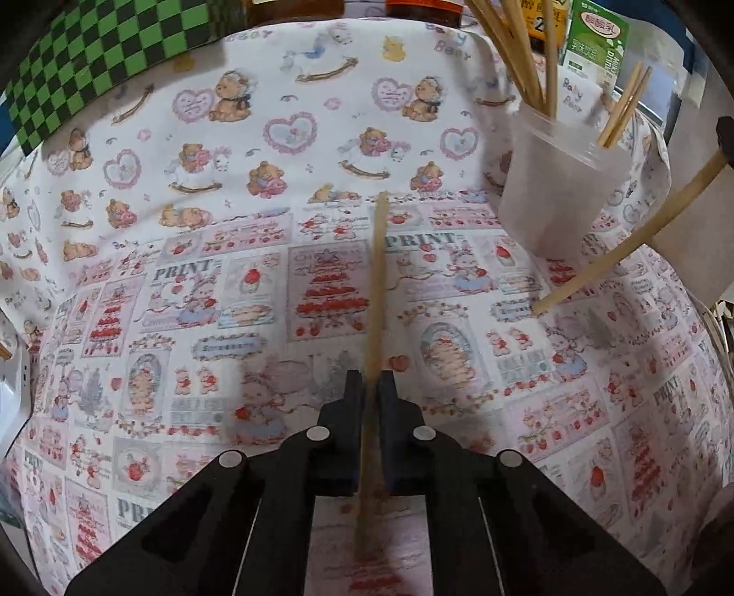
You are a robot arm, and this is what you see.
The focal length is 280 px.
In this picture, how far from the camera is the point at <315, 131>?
166mm
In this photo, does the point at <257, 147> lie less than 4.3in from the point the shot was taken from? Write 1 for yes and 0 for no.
0
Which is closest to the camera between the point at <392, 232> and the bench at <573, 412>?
The bench at <573, 412>
